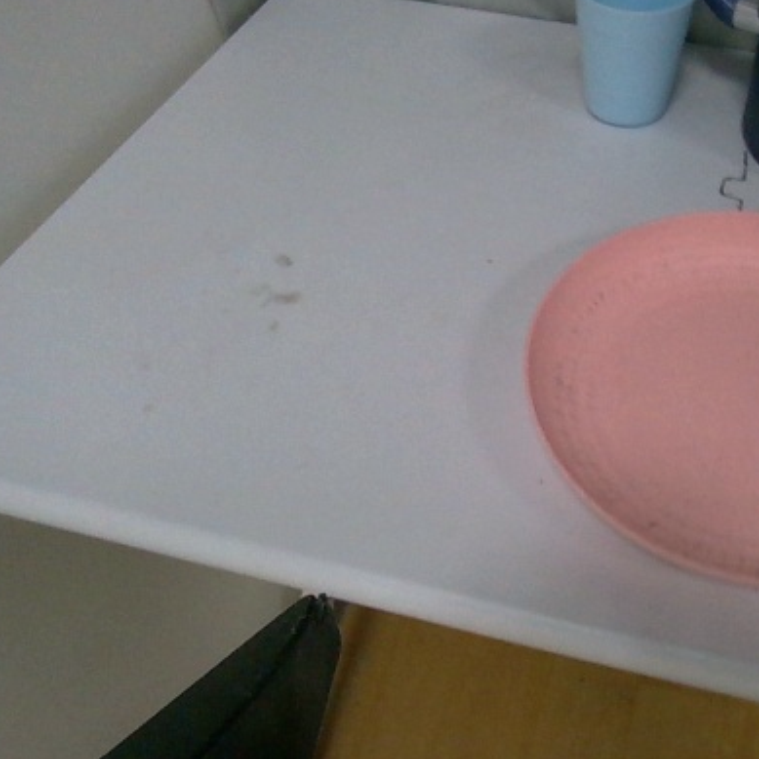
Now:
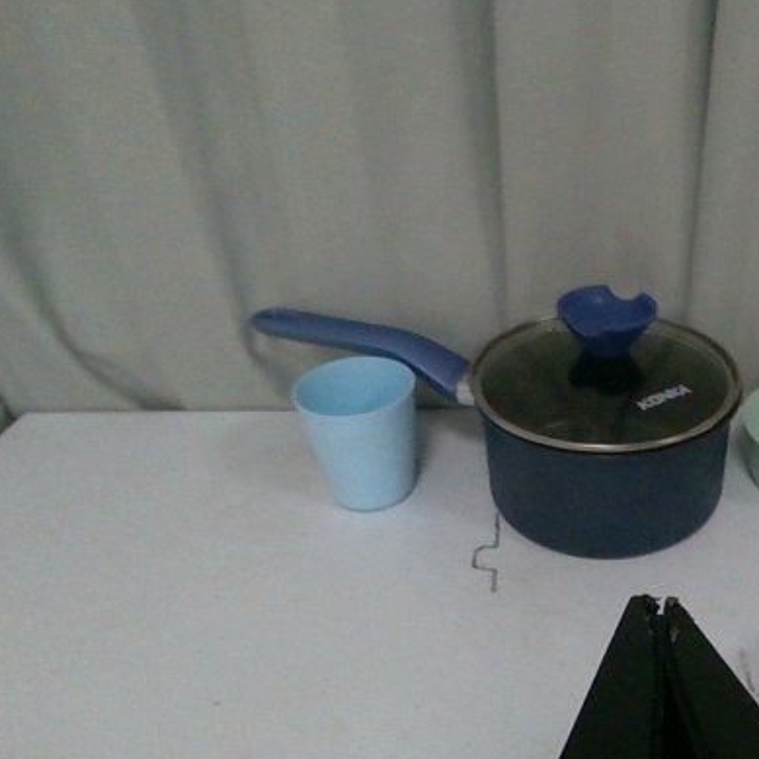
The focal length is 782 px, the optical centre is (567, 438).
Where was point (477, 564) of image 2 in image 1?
[724, 192]
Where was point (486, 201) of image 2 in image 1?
out of view
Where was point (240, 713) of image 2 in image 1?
[510, 272]
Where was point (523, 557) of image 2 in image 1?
out of view
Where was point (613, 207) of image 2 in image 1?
out of view
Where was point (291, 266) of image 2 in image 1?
out of view
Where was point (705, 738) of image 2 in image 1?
on the gripper
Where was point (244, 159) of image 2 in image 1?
out of view
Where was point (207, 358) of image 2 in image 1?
out of view
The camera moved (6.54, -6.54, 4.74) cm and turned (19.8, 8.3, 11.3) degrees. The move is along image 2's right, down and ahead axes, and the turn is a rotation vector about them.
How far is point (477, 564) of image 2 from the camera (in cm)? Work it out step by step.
Same point in image 1: (724, 192)
Lens distortion: small
Without the rotation = (724, 192) rotated by (-19.8, -8.3, -11.3) degrees = (582, 457)
Parallax in y = 457 − 564 = -107 px
Pixels from centre = 457 − 438 = 19 px
Depth = (focal length × move down − pixels from centre × move ahead) / parallax = (782 × (-6.54) − 19 × 4.74) / (-107) = (-5114.28 − 90.06) / (-107) = -5204.34 / (-107) = 48.6 cm
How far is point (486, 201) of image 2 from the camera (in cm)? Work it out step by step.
Same point in image 1: out of view, so can't triangulate
Estimated depth ≈ 50.1 cm
